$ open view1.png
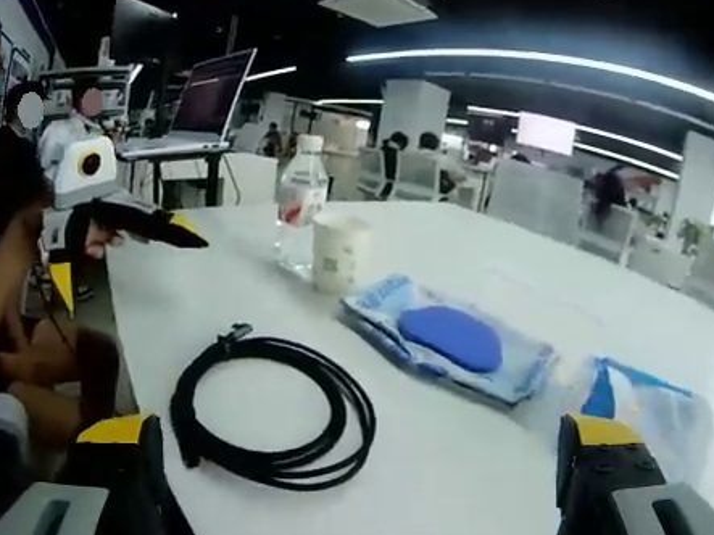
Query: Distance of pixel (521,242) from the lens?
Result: 86.2 cm
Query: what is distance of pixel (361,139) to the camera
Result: 514.2 cm
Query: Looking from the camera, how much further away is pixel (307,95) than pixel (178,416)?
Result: 487.9 cm
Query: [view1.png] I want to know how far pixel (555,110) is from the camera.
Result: 414.1 cm
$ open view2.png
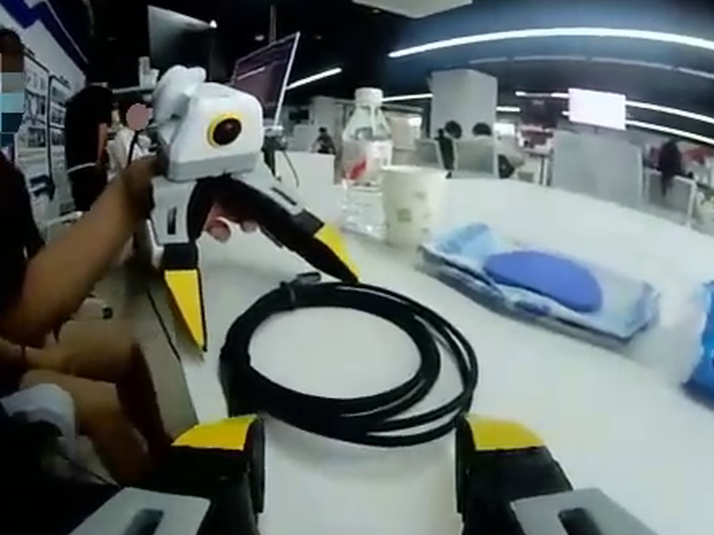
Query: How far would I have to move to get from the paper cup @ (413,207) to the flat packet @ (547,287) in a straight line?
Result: 15.8 cm
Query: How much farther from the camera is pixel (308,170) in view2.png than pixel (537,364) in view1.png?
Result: 189.4 cm
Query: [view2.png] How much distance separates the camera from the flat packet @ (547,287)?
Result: 24.1 cm
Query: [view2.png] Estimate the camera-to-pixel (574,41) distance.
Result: 316.4 cm
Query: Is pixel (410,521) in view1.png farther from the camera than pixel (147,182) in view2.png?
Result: no
